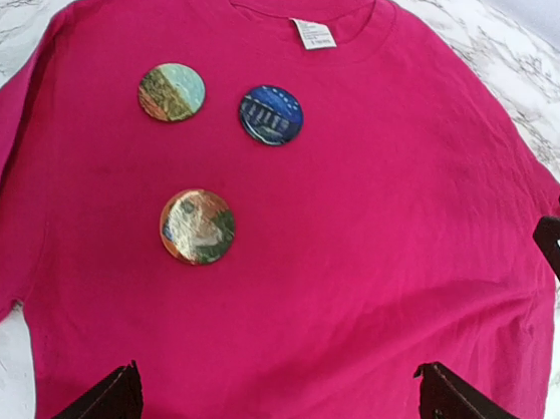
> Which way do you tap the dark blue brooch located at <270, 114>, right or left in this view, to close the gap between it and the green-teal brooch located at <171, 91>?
Left.
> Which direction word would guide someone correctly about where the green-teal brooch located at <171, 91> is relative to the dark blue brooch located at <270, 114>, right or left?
Left.
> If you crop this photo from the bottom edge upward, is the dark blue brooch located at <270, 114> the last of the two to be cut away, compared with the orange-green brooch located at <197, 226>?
Yes.
